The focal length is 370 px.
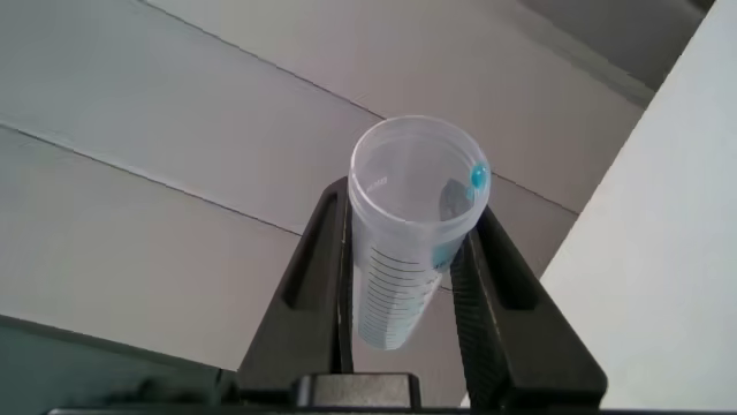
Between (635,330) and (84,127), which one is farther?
(84,127)

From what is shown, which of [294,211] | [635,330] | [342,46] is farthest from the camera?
[294,211]

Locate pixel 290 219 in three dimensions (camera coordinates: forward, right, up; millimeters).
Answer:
(1051, -200, -38)

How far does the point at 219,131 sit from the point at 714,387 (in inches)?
39.24

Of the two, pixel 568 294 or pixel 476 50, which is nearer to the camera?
pixel 568 294

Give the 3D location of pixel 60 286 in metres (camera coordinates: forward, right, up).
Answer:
(0.916, -0.749, -0.199)

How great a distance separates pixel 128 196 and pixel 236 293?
37.6cm

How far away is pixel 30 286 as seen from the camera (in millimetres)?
901

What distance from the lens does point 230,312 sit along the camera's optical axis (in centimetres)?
101.2

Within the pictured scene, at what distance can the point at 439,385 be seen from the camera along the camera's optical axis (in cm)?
115.3

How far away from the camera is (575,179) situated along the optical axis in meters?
1.070

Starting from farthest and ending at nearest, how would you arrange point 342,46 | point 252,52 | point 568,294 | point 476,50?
point 252,52 > point 342,46 > point 476,50 > point 568,294

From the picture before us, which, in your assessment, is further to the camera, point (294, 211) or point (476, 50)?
point (294, 211)

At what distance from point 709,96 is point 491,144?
2.462 ft

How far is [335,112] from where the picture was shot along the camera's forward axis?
39.46 inches

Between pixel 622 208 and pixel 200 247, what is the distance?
95.1cm

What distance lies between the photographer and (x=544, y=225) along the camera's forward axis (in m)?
1.181

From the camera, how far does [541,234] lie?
1.189 meters

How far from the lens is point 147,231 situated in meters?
0.967

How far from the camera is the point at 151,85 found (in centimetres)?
92.3

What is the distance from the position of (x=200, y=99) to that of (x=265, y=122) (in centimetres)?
16.8

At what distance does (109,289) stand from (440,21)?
1.013 m

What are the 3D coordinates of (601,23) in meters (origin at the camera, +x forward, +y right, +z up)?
(0.915, 0.596, 0.453)
